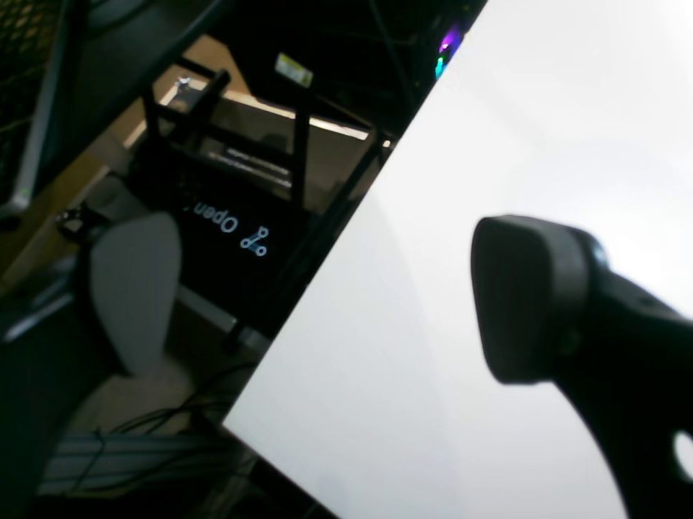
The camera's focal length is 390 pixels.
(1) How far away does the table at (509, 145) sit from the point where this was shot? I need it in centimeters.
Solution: 30.5 centimeters
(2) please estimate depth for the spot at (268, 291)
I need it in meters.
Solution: 0.757 meters
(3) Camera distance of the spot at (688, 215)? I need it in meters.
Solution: 0.253 meters
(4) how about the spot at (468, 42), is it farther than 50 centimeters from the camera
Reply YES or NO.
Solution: NO
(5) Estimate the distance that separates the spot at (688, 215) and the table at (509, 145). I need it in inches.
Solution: 4.7 inches
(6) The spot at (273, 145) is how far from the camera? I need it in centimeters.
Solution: 95.8 centimeters
